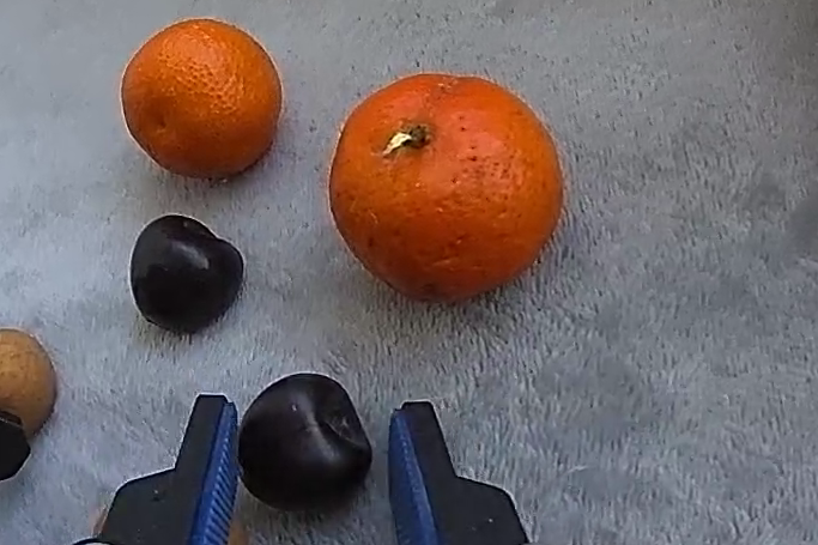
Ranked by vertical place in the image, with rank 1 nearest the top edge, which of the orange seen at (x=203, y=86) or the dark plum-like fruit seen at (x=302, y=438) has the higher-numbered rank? The dark plum-like fruit
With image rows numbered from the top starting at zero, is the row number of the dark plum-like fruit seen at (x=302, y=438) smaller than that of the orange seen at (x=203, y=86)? No
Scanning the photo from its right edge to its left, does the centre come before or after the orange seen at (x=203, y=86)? Before
